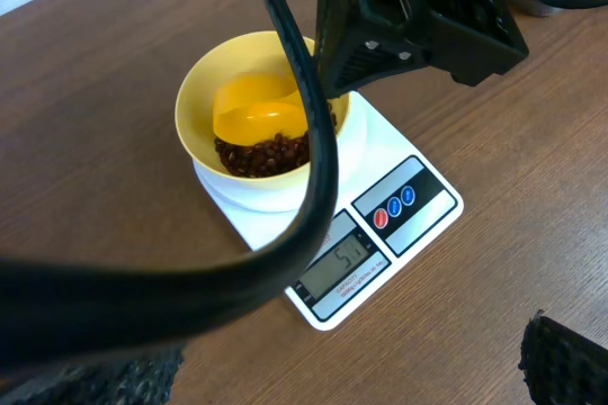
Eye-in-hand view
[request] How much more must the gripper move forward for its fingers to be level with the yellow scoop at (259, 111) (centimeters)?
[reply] Approx. 16.0 cm.
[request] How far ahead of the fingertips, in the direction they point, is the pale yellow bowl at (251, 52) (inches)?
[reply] About 8.8 in, forward only.
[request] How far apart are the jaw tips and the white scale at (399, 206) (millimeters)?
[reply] It measures 198 mm.
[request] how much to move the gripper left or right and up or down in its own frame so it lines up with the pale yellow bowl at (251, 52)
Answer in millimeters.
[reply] You'd move 80 mm to the left and 54 mm up.
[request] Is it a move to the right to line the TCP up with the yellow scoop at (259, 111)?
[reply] No
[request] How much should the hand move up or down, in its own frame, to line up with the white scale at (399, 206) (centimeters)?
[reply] The TCP, moving up or down in the tool frame to center on the white scale at (399, 206), needs to go 5.7 cm down.
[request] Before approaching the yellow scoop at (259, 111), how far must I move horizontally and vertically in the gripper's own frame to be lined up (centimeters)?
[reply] To center the yellow scoop at (259, 111) on the tool axis, the gripper moves 6.2 cm to the left and 2.3 cm up.
